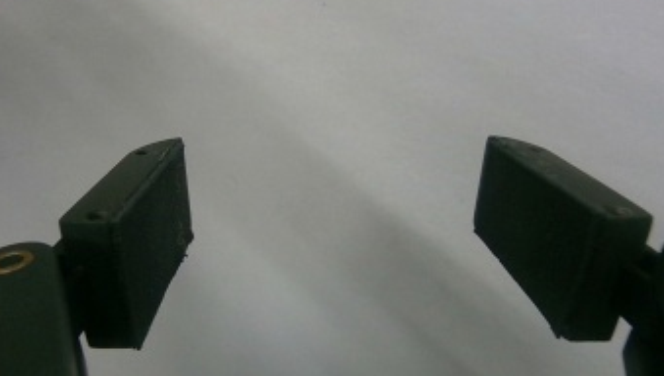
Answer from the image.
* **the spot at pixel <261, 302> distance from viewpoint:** 0.14 meters
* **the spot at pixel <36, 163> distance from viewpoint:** 0.16 meters
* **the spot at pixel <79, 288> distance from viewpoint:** 0.07 meters
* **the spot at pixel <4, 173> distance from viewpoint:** 0.16 meters
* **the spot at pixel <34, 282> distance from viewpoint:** 0.06 meters
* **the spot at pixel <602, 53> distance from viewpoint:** 0.16 meters
